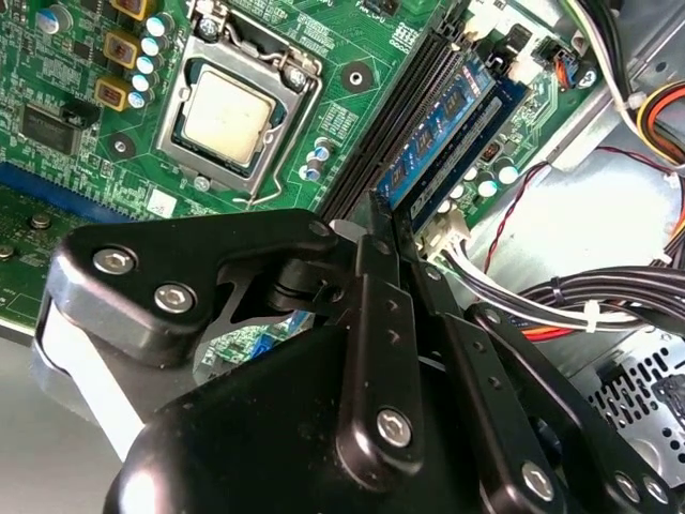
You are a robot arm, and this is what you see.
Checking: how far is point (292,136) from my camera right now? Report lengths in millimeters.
Estimated at 174 mm.

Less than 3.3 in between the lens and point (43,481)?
No

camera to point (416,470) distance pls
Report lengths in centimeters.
About 6.5 cm.

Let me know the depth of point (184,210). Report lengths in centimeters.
Estimated at 20.1 cm.

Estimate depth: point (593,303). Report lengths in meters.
Roughly 0.155 m from the viewpoint.

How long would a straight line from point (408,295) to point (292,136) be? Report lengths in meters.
Looks like 0.097 m.

